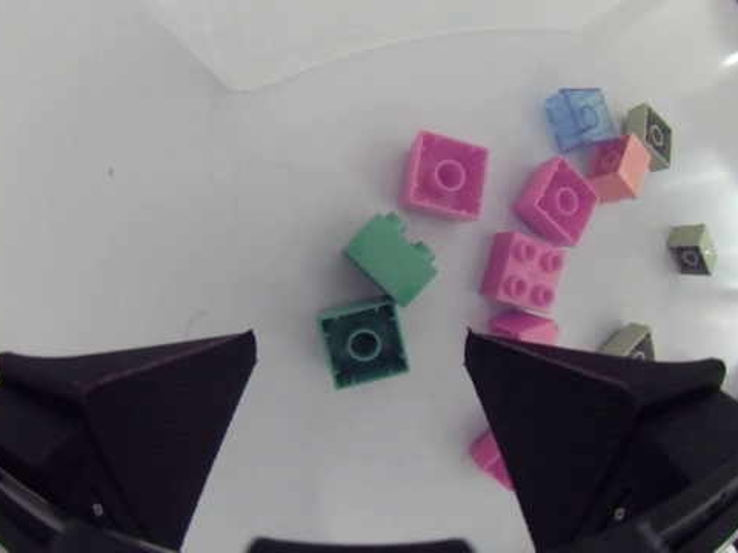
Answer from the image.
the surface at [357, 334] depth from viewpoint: 0.138 meters
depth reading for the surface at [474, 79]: 0.155 meters
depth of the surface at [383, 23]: 0.148 meters
